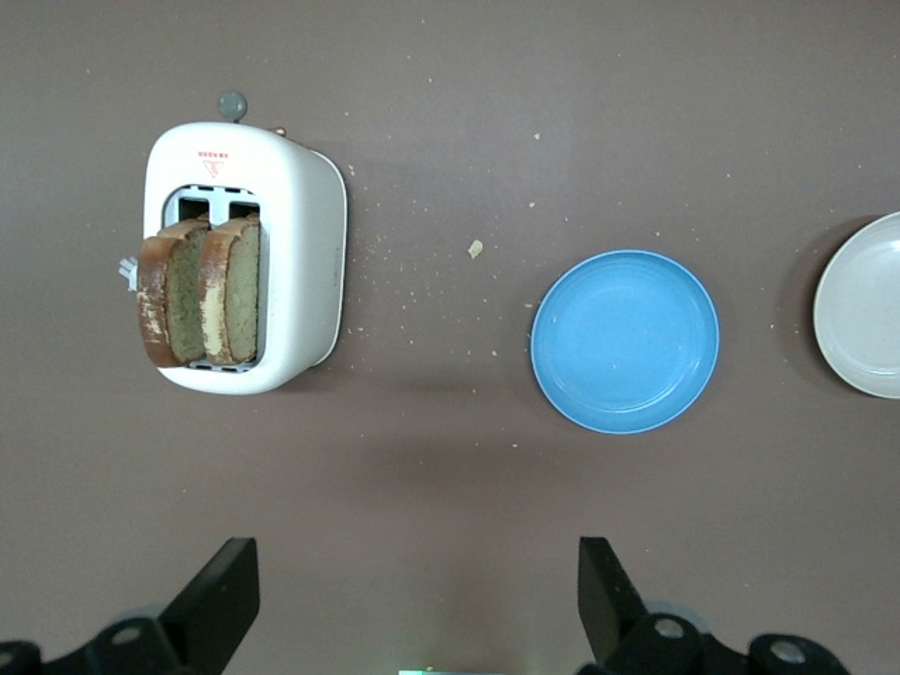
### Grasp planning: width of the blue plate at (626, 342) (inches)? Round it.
8 in.

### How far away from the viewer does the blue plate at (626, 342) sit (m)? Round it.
0.59 m.

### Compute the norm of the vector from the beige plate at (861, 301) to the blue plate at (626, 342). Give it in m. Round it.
0.25 m.

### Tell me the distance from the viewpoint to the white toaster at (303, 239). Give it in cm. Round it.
45 cm.

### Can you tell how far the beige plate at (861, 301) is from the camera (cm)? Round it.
57 cm.

